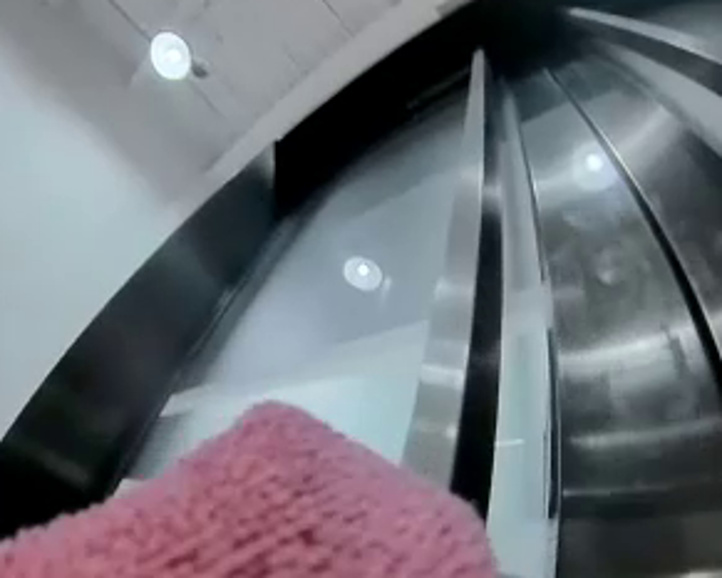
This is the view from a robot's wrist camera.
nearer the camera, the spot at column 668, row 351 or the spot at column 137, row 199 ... spot at column 668, row 351
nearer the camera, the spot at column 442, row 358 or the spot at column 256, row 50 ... spot at column 442, row 358
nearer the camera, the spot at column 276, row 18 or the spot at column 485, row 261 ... spot at column 485, row 261
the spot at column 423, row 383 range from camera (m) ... 0.16
